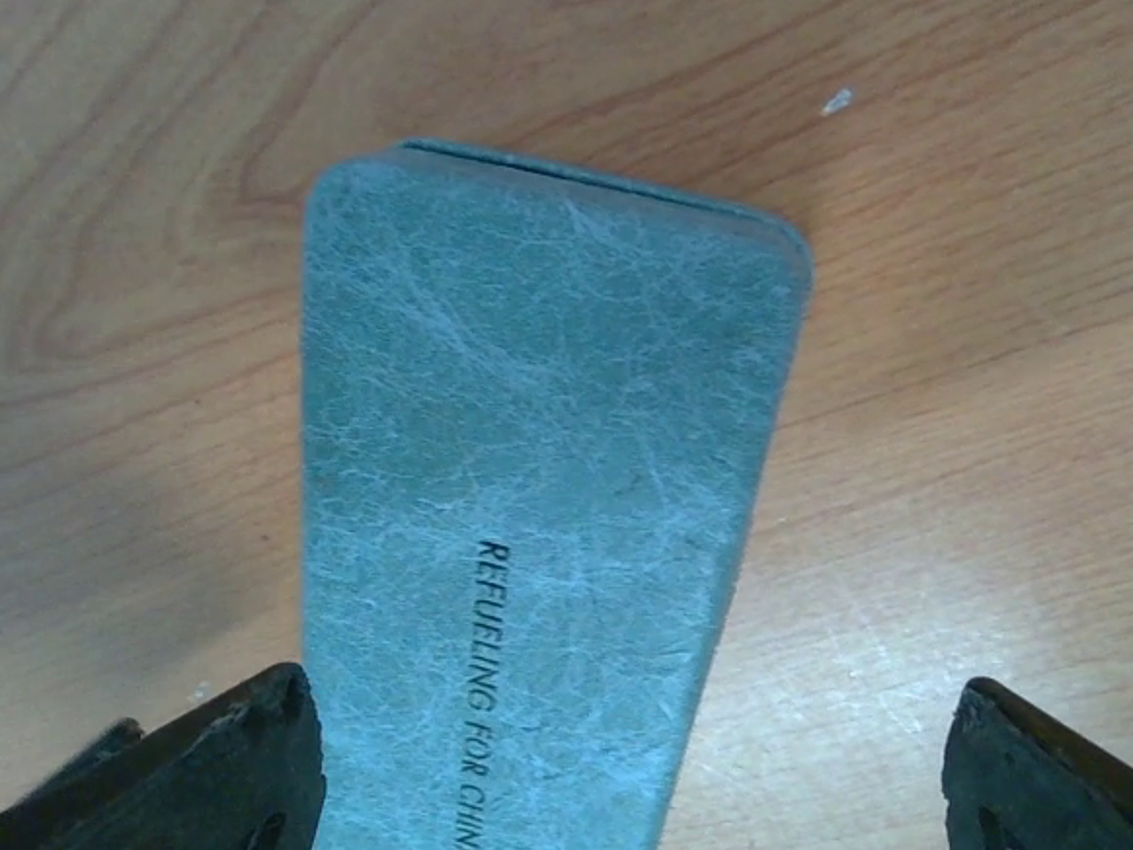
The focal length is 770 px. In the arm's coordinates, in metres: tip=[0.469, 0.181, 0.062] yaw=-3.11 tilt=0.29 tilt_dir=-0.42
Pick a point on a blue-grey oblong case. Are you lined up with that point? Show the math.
Blue-grey oblong case: pixel (548, 347)
Where the gripper would land: (659, 639)
Offset right in the image ≈ -0.014 m
Offset up in the image ≈ 0.041 m
Image right, in the arm's axes = (cos(yaw), sin(yaw)) = (cos(-3.11), sin(-3.11)) = (-1.000, -0.032)
Image up, in the arm's axes = (-sin(yaw), cos(yaw)) = (0.032, -1.000)
Move = offset right × image right + offset up × image up = -0.014 × (-1.000, -0.032) + 0.041 × (0.032, -1.000) = (0.015, -0.041) m
Goal = tip + move = (0.469, 0.181) + (0.015, -0.041) = (0.484, 0.140) m
Length of the move = √(0.015² + (-0.041)²) = 0.044 m
Lined up (within 0.02 m)? 0.044 ≥ 0.02, so no
